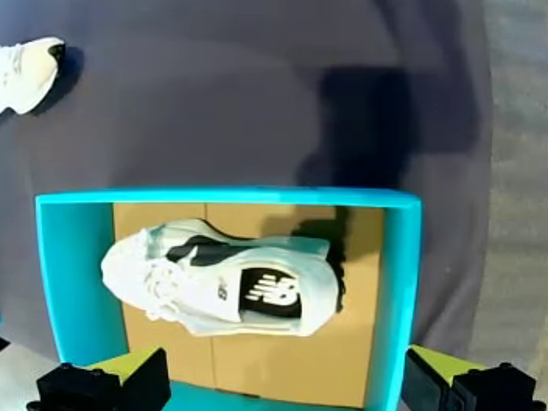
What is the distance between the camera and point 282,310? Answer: 0.325 metres.
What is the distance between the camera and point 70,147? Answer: 0.438 metres.
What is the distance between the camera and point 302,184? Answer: 0.371 metres.
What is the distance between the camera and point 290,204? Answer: 0.372 metres.
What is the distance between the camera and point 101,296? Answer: 0.394 metres.
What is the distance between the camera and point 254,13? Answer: 0.367 metres.
